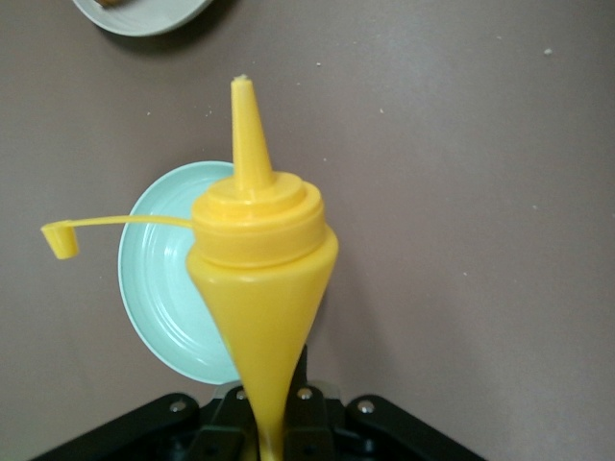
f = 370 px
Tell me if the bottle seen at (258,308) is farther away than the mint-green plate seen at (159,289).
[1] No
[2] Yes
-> [1]
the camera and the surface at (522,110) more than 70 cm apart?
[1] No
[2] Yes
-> [1]
